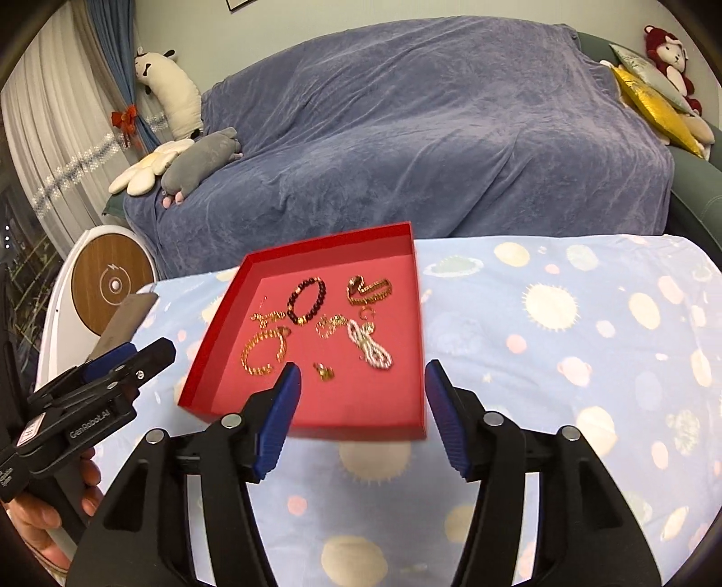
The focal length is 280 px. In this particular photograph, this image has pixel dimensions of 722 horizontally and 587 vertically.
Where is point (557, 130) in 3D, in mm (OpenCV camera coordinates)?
(595, -494, 577)

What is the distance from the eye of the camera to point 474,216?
710mm

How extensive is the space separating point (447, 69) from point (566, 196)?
2.219ft

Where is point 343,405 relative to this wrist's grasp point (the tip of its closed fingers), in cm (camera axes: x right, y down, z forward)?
(-1.8, 6.7, 11.2)

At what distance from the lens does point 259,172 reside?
0.857m

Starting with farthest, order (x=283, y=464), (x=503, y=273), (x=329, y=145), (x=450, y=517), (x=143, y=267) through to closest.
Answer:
1. (x=143, y=267)
2. (x=329, y=145)
3. (x=503, y=273)
4. (x=283, y=464)
5. (x=450, y=517)

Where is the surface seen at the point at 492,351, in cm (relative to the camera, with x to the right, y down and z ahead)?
(12.4, 5.5, 23.7)

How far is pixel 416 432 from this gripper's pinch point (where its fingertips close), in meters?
0.089

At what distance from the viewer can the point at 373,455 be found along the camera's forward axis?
0.663ft

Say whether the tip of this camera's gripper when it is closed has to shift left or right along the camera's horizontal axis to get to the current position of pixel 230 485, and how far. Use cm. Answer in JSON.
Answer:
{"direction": "left", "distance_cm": 3.2}

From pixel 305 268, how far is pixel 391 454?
0.905 feet

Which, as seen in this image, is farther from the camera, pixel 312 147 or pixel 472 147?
pixel 312 147

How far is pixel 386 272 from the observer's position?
1.139 ft

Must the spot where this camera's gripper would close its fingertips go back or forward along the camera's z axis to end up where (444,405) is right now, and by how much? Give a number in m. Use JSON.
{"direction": "back", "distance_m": 0.044}

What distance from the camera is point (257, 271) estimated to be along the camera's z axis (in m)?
0.400

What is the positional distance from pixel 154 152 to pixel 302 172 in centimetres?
103.4

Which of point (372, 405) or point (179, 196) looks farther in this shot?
point (179, 196)

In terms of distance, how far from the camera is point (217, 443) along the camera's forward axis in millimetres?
62

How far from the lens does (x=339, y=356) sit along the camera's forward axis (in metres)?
0.282

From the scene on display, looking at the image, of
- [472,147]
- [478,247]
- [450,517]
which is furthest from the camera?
[472,147]

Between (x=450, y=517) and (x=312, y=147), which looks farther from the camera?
(x=312, y=147)

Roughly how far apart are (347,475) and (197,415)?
0.163 meters

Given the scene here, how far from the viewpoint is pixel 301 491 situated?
0.190 metres

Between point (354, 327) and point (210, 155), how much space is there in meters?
1.177

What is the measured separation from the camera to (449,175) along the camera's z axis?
0.670 meters

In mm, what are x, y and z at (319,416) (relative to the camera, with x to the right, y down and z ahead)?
(-39, 115, 239)

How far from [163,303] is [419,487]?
1.746 feet
